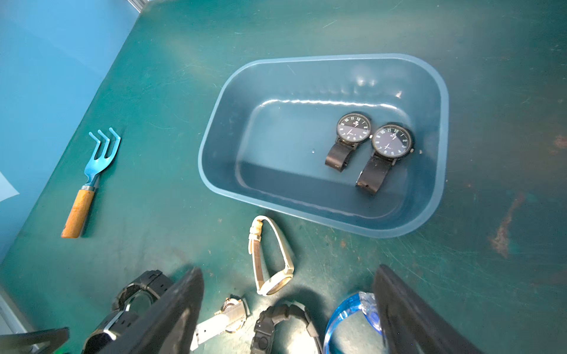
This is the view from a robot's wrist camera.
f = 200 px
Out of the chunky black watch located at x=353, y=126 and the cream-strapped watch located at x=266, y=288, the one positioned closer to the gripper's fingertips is the cream-strapped watch.
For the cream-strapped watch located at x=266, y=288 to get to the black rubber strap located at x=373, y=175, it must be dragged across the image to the right.
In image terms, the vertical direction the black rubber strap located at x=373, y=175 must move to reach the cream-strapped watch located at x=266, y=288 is down.
